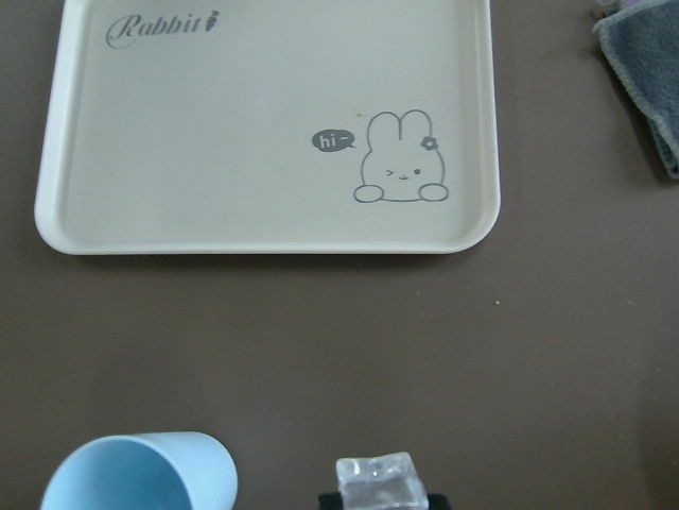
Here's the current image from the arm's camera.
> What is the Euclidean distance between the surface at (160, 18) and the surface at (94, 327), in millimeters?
Roughly 229 millimeters
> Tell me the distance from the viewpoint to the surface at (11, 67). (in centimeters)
Roughly 37.5 centimeters
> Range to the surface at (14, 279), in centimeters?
Roughly 33.8 centimeters
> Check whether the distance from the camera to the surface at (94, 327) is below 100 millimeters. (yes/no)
No
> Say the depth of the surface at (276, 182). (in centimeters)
Roughly 32.7 centimeters
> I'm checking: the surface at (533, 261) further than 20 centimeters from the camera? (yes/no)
Yes
